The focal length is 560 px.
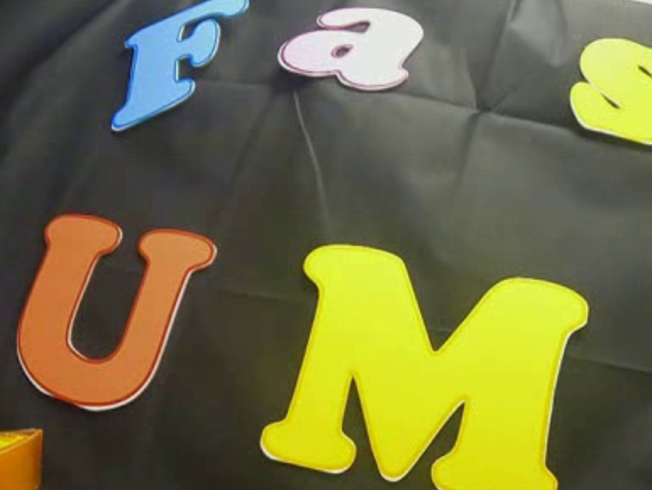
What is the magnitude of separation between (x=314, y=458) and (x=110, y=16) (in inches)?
52.46

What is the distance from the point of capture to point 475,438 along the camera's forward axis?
0.581m

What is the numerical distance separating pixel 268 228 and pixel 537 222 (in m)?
0.382

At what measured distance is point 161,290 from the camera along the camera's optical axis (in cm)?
78.1

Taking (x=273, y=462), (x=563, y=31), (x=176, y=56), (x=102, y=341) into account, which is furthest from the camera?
(x=176, y=56)

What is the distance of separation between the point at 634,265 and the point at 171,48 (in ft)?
3.419

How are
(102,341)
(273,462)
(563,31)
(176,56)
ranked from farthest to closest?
(176,56)
(563,31)
(102,341)
(273,462)

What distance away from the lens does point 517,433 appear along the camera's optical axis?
571 mm

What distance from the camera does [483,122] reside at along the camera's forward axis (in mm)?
820

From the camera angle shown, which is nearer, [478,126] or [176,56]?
[478,126]

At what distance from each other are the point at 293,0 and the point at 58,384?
3.119ft

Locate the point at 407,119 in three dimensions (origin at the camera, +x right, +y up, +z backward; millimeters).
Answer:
(118, 230, -844)

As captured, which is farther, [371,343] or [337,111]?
[337,111]

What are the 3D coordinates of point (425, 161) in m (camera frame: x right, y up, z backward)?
(0.143, 0.143, -0.795)

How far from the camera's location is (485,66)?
2.914 ft

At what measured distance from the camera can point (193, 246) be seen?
2.646ft

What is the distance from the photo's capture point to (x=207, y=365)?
2.308 ft

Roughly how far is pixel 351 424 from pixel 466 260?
0.285m

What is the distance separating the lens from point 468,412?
59.8 centimetres

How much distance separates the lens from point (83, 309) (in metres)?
0.808

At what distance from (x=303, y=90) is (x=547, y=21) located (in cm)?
49.5

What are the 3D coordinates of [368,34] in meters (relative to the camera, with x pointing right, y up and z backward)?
(0.052, 0.461, -0.977)
